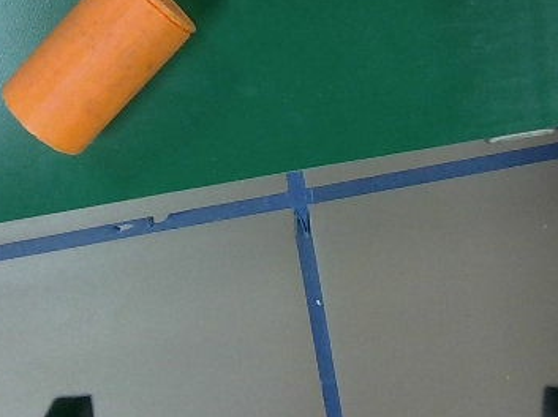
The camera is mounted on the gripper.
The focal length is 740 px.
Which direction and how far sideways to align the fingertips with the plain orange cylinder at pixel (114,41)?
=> Left: 0.076 meters.
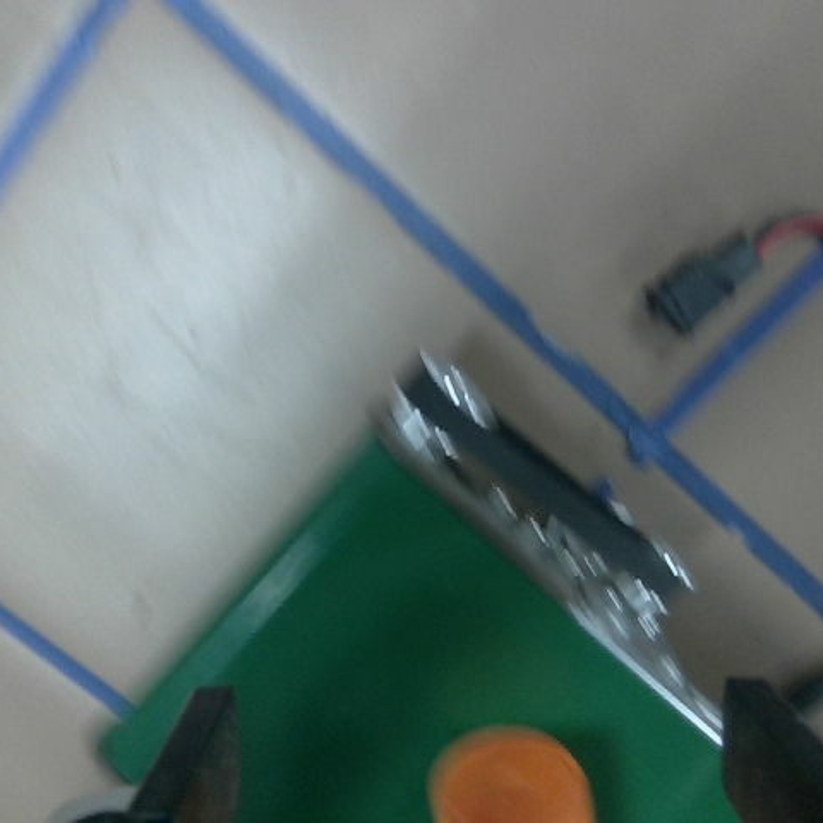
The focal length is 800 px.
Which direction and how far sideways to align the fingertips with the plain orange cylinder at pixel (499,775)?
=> Right: 0.018 meters.
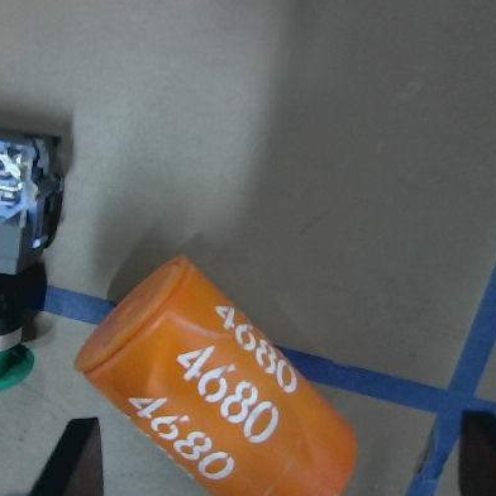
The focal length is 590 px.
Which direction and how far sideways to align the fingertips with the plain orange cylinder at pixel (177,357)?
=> Left: 0.026 meters.
